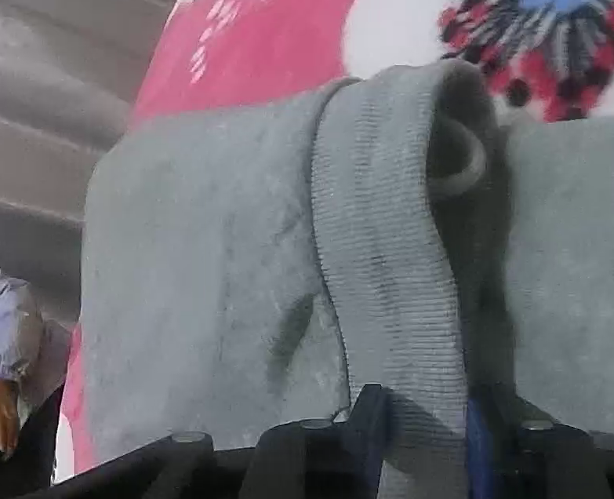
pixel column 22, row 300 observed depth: 999 millimeters
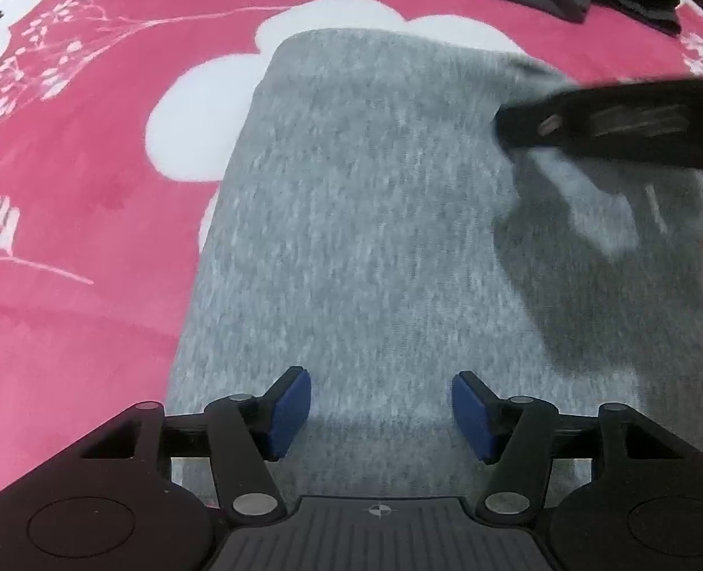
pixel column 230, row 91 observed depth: 231 millimeters
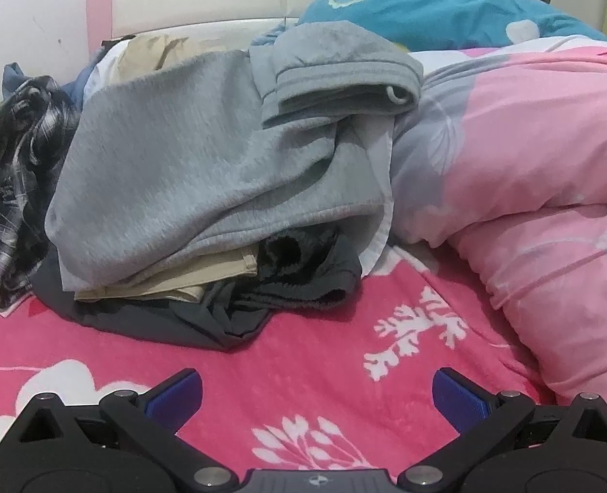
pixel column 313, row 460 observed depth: 207 millimeters
